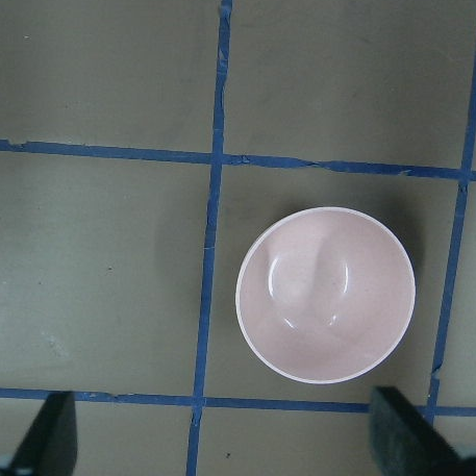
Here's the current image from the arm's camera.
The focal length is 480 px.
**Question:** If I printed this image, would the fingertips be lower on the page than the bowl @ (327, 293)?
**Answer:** yes

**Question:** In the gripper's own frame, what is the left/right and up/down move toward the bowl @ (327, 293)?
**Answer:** right: 12.4 cm; down: 3.3 cm

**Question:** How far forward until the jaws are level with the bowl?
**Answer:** ~29.7 cm

